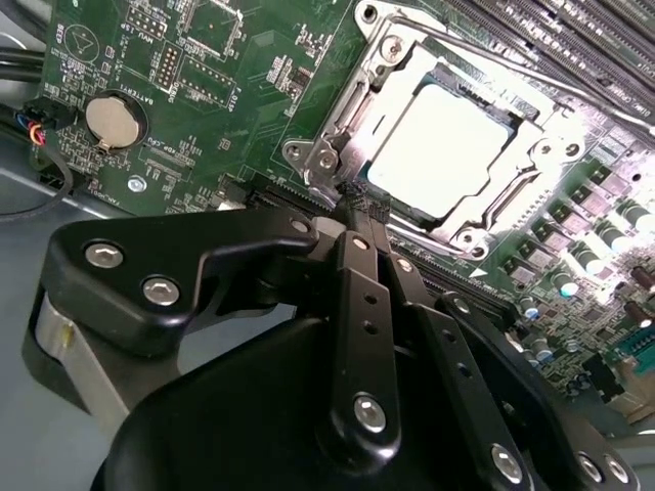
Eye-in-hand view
point <384, 386> camera range: 3 in.
point <559, 291> camera range: 7 in.
point <620, 146> camera range: 6 in.
point <585, 233> camera range: 7 in.
point <84, 270> camera range: 3 in.
